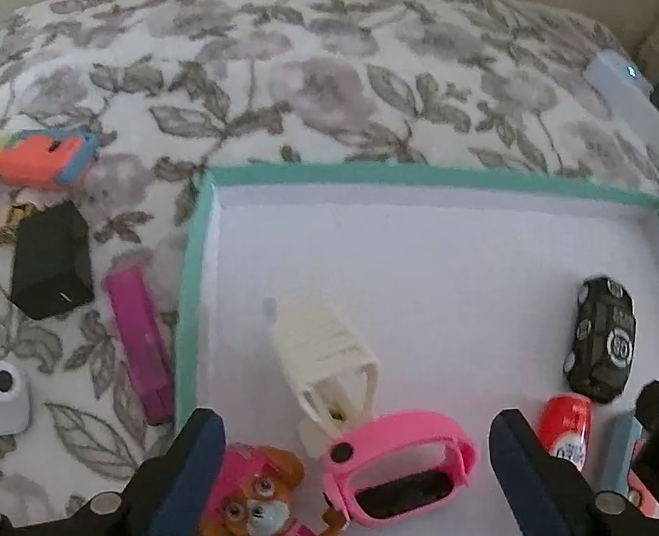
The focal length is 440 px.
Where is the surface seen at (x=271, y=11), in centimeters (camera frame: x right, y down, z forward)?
(-5.2, -22.1, 33.0)

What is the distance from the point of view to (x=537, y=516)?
0.073 meters

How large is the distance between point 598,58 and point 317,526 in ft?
1.367

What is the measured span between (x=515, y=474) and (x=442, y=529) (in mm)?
103

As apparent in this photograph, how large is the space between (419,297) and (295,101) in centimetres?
15.4

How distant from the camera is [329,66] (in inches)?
11.64

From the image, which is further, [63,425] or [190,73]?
[190,73]

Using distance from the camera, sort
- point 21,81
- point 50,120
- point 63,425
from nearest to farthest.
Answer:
point 63,425
point 50,120
point 21,81

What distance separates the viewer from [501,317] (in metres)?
0.214

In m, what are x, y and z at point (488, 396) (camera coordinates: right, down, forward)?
(0.076, 0.061, 0.194)

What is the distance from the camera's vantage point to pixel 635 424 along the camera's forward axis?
0.557 ft

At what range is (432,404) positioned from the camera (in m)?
0.191

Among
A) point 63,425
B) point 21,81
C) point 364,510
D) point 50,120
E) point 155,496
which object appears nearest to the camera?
point 155,496

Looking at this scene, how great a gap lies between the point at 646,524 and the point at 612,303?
0.168 metres

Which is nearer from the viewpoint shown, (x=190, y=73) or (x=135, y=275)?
(x=135, y=275)

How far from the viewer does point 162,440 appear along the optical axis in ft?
0.587

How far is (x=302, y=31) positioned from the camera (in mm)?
316

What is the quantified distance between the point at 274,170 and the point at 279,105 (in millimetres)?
84

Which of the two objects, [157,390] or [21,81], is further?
[21,81]

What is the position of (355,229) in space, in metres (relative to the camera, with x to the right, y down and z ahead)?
(0.014, -0.020, 0.231)

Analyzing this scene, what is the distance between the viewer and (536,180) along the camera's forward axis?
0.732 feet

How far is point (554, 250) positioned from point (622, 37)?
0.451 metres

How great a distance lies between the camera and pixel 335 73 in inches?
11.48
